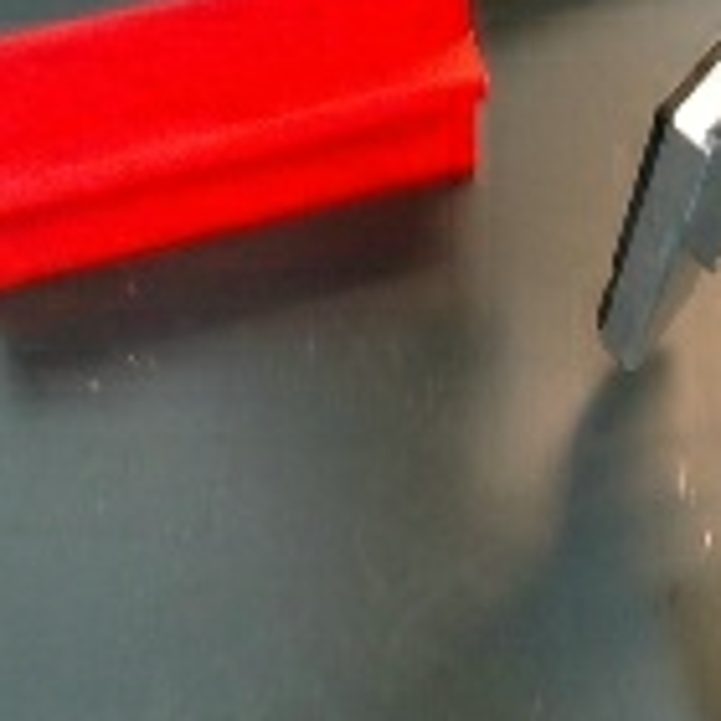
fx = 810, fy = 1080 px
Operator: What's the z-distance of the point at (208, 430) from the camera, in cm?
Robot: It's about 13.8 centimeters away.
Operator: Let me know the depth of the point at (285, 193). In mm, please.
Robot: Looks like 156 millimeters.
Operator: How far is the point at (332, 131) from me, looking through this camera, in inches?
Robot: Around 5.7 inches.
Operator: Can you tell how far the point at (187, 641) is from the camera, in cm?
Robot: It's about 12.1 centimeters away.
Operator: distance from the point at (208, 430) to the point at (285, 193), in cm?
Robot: roughly 3.9 centimeters
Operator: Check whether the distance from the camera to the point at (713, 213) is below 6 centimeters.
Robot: No
